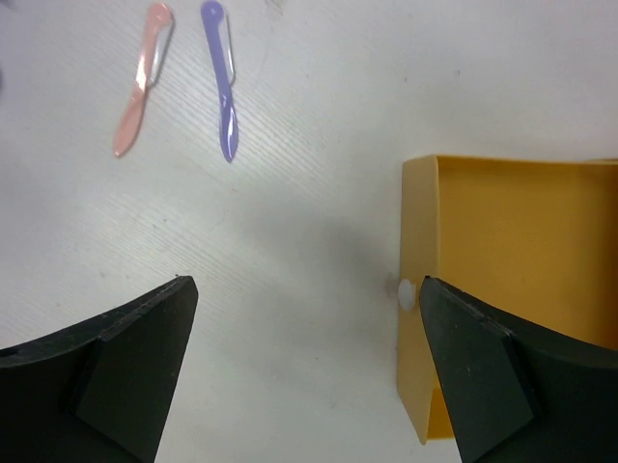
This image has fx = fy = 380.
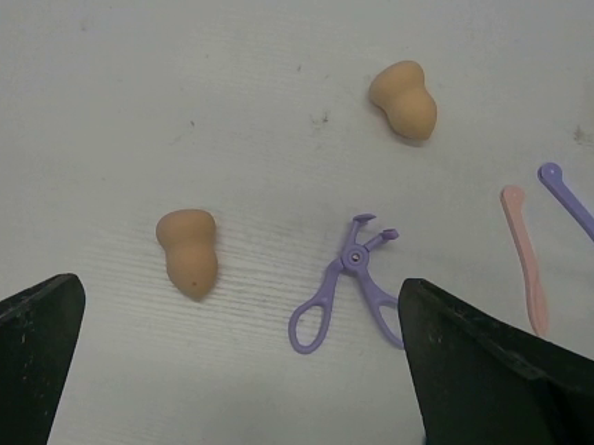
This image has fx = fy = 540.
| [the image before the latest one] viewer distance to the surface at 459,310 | 107 millimetres |
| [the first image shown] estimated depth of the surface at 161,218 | 269 millimetres |
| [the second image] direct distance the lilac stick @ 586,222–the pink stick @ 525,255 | 53 millimetres |
